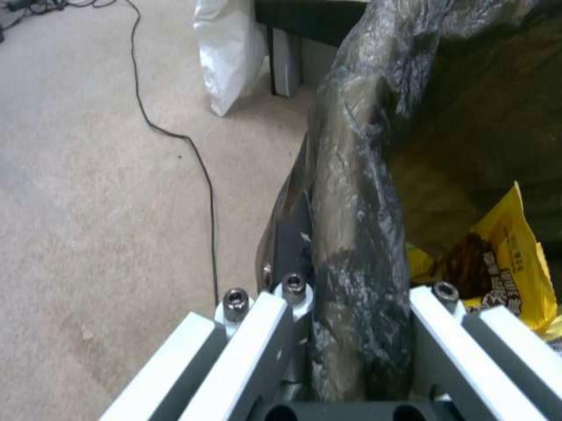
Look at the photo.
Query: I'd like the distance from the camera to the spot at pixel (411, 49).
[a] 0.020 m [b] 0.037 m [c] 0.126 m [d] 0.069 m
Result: c
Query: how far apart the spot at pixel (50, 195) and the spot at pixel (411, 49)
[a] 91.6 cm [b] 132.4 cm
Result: a
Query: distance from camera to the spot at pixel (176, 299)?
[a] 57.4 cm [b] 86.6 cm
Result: a
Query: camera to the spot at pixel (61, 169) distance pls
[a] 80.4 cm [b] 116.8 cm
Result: a
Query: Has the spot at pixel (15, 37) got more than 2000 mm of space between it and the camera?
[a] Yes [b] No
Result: b
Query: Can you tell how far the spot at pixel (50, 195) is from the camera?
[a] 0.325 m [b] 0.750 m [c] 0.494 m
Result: b
